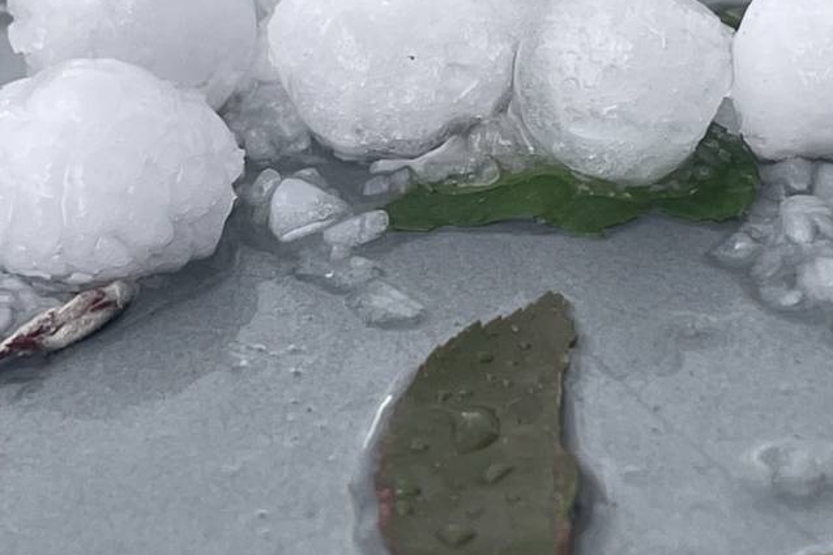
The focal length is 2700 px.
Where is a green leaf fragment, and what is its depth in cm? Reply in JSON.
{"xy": [593, 197], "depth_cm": 22.9}
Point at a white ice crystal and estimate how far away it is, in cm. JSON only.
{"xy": [80, 173], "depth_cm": 21.4}
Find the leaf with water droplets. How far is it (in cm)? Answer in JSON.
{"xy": [485, 461], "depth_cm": 20.2}
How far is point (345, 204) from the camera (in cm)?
23.0
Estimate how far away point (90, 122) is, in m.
0.215
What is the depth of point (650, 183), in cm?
23.0
